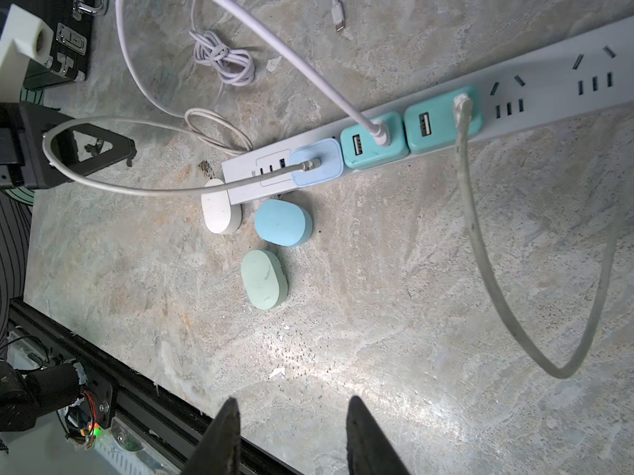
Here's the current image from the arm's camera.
how do i move the hand so it points straight at the power strip seen at (613, 66), left/right and up/down
Reply in plain English.
Answer:
The horizontal and vertical correction to target the power strip seen at (613, 66) is 196 mm right and 105 mm up.
Robot, is the pale blue charger seen at (283, 222) under 300 mm from your finger tips? True or false?
Answer:
true
What's the remaining forward stroke to the power strip seen at (613, 66)? Reply in plain English.
Answer:
The approach depth from the fingertips to the power strip seen at (613, 66) is about 139 mm.
